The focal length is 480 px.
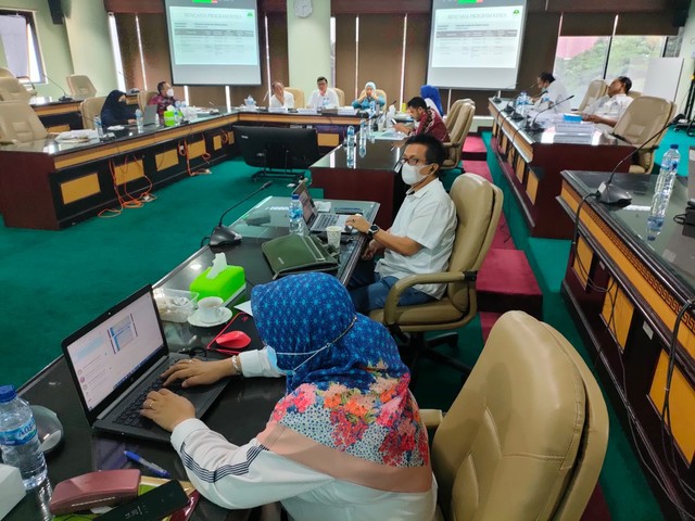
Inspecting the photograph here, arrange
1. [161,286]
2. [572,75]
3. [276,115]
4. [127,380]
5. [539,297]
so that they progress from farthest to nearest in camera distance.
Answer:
[572,75] → [276,115] → [539,297] → [161,286] → [127,380]

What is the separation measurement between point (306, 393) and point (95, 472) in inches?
17.3

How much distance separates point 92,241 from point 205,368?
3287 mm

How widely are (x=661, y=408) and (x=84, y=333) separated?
1.77 metres

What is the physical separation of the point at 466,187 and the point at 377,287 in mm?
598

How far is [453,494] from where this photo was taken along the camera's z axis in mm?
1060

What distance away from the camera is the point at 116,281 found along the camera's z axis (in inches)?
129

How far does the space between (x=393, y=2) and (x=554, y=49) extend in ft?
9.36

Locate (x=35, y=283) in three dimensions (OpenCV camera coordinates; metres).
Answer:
(-2.12, 0.16, 3.24)

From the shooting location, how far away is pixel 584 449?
72cm

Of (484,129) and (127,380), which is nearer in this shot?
(127,380)

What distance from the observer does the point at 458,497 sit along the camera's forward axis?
1.02 m

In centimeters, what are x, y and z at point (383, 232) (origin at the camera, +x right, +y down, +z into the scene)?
(17, -13, 217)

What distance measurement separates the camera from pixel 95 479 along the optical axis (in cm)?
89

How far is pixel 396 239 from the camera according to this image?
215 cm

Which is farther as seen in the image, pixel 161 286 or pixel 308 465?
pixel 161 286

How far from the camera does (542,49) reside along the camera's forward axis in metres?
8.14

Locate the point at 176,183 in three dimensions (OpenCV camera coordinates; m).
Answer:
(-2.08, -0.93, 5.81)

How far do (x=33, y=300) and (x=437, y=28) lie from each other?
7692 mm

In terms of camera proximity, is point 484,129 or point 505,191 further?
point 484,129

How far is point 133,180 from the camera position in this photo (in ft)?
16.7

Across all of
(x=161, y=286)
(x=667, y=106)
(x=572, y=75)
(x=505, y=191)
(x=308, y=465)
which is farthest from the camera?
(x=572, y=75)

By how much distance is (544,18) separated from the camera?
7.97 m
